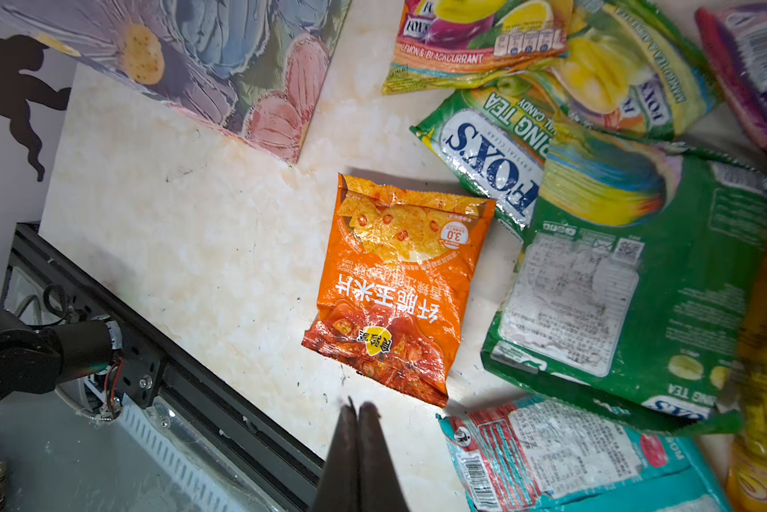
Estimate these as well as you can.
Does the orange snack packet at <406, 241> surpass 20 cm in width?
no
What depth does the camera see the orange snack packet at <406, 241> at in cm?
roughly 23.4 cm
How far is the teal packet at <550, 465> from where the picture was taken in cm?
roughly 18.6 cm
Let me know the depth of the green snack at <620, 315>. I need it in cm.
roughly 16.4 cm
